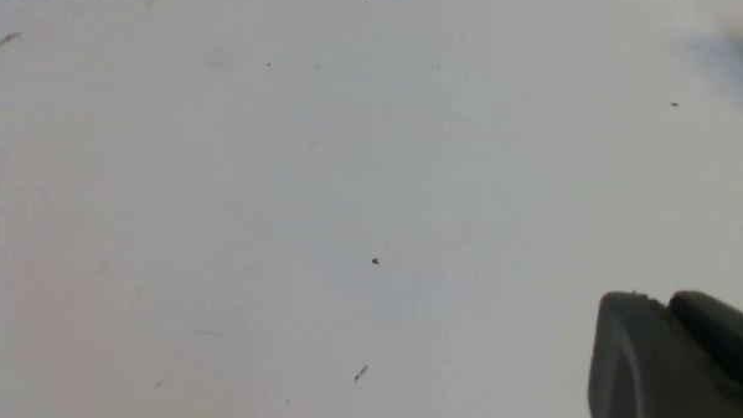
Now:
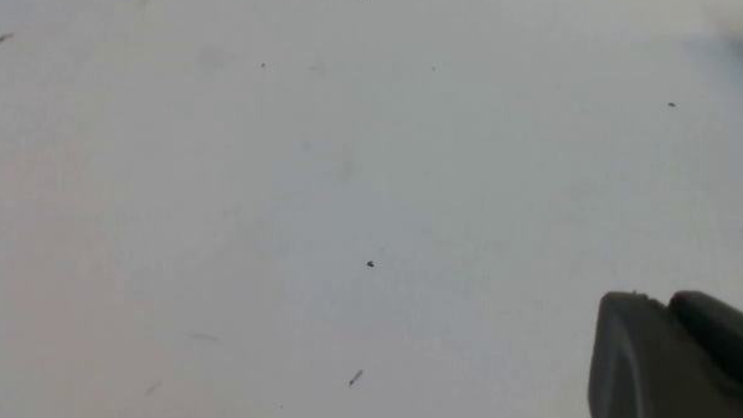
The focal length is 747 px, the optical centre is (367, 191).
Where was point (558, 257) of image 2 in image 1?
[560, 256]
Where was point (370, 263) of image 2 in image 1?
[375, 260]
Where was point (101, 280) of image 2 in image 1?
[106, 278]
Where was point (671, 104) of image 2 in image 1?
[674, 104]
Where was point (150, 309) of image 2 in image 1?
[155, 306]
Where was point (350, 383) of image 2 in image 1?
[354, 379]
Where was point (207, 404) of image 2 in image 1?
[212, 401]
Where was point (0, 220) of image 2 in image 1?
[6, 218]
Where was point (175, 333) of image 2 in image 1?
[180, 330]
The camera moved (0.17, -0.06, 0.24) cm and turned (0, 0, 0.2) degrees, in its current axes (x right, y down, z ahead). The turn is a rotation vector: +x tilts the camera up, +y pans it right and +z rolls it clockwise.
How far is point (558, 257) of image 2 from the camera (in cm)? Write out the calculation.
Same point in image 1: (560, 256)
Lens distortion: small
Without the rotation = (560, 256) rotated by (0, 0, -0.2) degrees = (560, 255)
Parallax in x = 560 - 558 = 2 px, too small to triangulate
Estimated depth ~ 30.6 cm
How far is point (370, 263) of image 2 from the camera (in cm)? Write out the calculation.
Same point in image 1: (375, 260)
Lens distortion: small
Without the rotation = (375, 260) rotated by (0, 0, -0.2) degrees = (375, 260)
Parallax in x = 375 - 370 = 5 px, too small to triangulate
Estimated depth ~ 31.6 cm
